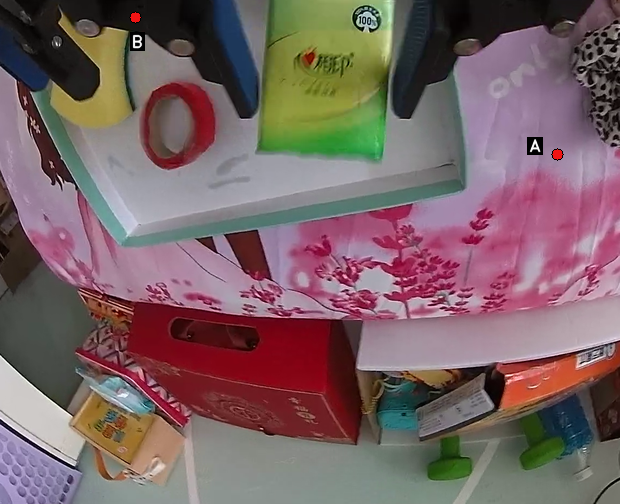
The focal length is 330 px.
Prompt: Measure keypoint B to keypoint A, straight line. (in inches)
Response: 9.2 inches.

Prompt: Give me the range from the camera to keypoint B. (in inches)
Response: 2.4 inches.

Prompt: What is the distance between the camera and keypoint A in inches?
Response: 6.5 inches.

